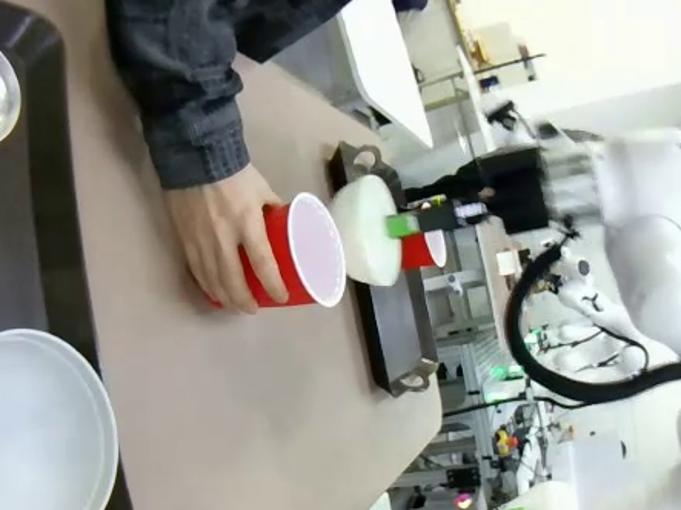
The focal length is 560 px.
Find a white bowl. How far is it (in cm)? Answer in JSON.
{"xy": [22, 429], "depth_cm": 29.6}
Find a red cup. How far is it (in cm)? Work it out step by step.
Position in the image: (306, 241)
Opposite edges: (292, 200), (292, 304)
Span in pixels = 304 − 200 = 104 px
Actual span ≈ 8.5 cm
Distance from the camera = focal length × actual span / span in pixels = 560 × 8.5 / 104 = 45.8 cm
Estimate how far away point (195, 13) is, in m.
0.39
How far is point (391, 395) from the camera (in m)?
0.88
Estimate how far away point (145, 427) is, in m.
0.41
